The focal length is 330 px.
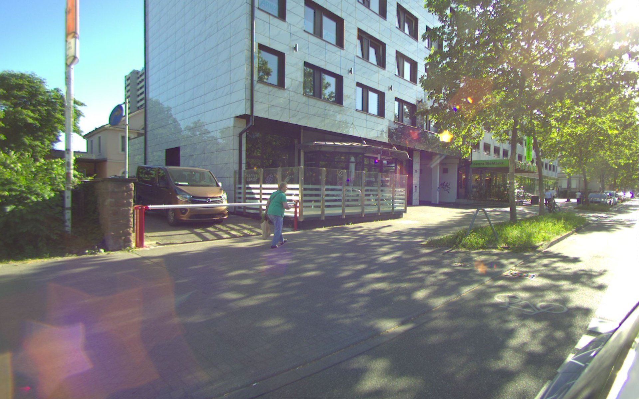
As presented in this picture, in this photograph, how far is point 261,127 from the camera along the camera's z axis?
1592 cm

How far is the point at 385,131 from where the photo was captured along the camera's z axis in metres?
21.0

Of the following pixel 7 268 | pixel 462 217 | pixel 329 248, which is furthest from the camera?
pixel 462 217

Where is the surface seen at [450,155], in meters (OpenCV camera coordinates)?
(13.32, -3.80, 32.59)

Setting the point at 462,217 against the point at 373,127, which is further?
the point at 373,127

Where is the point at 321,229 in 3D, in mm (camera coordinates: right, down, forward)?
(211, 1105, 11251)

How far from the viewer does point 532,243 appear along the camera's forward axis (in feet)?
29.2

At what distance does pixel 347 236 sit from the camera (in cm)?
988

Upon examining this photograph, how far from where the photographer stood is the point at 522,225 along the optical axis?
34.2ft

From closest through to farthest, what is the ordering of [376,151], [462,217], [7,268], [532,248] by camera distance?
[7,268] < [532,248] < [462,217] < [376,151]

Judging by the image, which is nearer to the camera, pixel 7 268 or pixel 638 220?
pixel 7 268

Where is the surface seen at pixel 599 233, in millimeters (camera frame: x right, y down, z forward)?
(10219, 1307, 11891)

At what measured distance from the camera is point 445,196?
3351cm

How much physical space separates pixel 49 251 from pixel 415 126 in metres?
21.9

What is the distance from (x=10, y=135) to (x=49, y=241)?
27.0 metres

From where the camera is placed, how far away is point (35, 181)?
7.12 m

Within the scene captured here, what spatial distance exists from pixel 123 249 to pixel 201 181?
4493 millimetres

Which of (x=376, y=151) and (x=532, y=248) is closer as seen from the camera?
(x=532, y=248)

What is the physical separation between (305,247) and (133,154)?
21176 mm

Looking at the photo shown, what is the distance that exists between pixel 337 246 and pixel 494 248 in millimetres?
4114

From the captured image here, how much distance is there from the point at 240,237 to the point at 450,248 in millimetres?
5583

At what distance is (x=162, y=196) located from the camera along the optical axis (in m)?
11.6

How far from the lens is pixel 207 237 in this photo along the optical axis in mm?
9223
